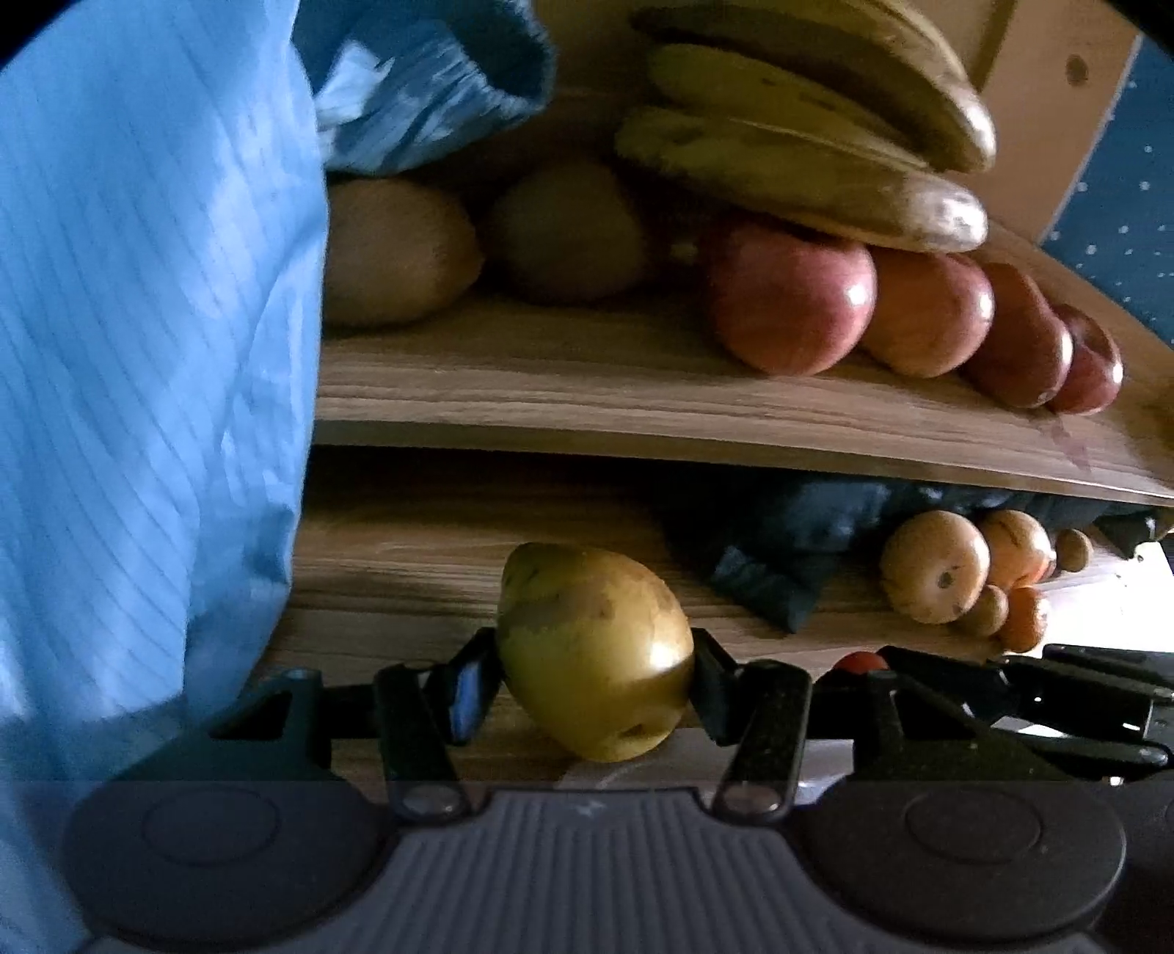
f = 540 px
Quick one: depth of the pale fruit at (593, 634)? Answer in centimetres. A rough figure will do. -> 12 centimetres
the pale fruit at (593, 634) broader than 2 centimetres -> yes
